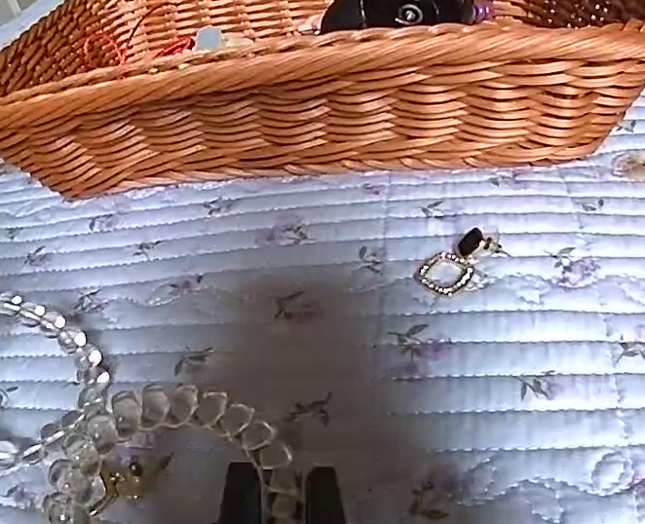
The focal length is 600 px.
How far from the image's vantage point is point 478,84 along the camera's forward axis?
0.598 feet

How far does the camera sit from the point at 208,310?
182 mm

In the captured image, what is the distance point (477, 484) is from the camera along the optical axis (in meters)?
0.126

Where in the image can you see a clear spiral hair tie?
(190, 413)

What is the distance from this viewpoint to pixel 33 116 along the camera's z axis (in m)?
0.186

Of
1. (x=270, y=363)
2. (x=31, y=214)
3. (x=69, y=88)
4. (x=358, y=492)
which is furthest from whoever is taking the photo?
(x=31, y=214)

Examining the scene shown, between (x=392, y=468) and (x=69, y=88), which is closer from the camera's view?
(x=392, y=468)

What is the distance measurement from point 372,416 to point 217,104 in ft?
0.382

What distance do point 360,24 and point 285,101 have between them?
0.284 feet

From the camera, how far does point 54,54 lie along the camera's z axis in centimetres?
28.2

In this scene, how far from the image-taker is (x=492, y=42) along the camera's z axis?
0.161 m

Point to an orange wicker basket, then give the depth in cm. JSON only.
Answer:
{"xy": [307, 111], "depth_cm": 20.2}

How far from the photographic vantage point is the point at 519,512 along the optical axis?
0.389 ft

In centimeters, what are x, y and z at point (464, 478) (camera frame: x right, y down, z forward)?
(3.3, 4.9, 12.8)

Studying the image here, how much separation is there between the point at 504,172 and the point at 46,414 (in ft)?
0.582

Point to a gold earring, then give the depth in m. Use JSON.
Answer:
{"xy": [448, 272], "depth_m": 0.178}

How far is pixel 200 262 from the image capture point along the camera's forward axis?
0.660 feet

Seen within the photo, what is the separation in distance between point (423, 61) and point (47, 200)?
187 mm

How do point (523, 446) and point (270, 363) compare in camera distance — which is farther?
point (270, 363)

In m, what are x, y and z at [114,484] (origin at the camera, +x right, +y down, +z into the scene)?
(-0.053, 0.056, 0.138)
